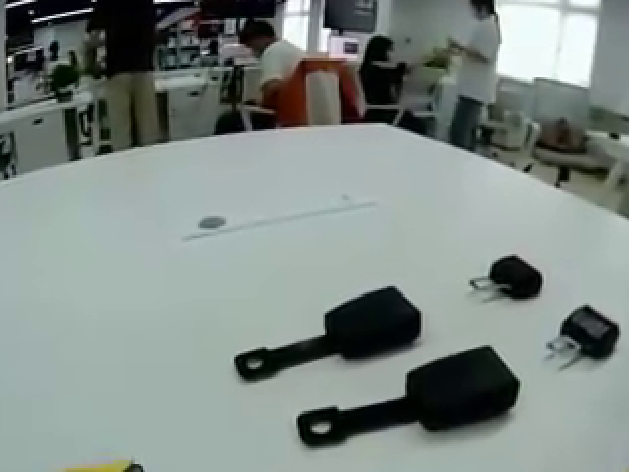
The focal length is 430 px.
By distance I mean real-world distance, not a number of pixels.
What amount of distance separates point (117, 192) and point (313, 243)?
42.8 centimetres

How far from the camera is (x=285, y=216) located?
2.026 feet

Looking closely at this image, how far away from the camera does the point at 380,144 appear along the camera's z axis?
109.2 centimetres

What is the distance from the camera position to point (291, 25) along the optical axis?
6247 mm

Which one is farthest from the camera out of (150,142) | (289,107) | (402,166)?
(150,142)

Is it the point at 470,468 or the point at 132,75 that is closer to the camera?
the point at 470,468

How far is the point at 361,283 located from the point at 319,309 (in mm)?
65

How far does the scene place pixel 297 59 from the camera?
2.56 metres

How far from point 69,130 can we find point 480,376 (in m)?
3.44

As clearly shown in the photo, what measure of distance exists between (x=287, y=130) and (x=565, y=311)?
1.00 meters

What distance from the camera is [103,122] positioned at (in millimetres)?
2887

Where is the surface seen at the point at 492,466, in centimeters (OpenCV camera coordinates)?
(11.2, 14.8, 22.9)

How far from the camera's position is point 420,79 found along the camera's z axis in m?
4.07

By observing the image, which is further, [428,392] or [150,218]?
[150,218]

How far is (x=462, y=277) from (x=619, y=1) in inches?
192.50

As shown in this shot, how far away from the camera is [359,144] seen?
108.1 cm

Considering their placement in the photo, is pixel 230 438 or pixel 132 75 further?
pixel 132 75

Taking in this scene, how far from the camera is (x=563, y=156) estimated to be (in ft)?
8.34

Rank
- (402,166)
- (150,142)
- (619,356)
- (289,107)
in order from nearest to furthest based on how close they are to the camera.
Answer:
1. (619,356)
2. (402,166)
3. (289,107)
4. (150,142)

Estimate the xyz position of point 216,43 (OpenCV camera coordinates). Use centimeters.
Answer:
(-91.6, -172.8, 352.0)

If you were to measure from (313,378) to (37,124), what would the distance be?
3.22 m

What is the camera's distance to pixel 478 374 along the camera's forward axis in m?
0.27

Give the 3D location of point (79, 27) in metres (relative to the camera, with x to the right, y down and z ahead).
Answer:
(-3.836, -3.365, 5.532)
